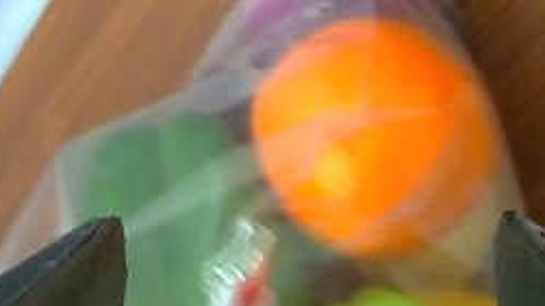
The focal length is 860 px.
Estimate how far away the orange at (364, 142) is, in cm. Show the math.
Real size ≈ 7.3 cm
Edge pixels: (279, 194), (476, 76)
Size in pixels = sqrt((476 - 279)^2 + (194 - 76)^2) = 230 px
Depth = focal length * real size / size in pixels = 860 * 7.3 / 230 = 27.3 cm
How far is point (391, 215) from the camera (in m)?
0.246
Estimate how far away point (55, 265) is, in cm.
11.8
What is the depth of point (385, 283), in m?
0.242
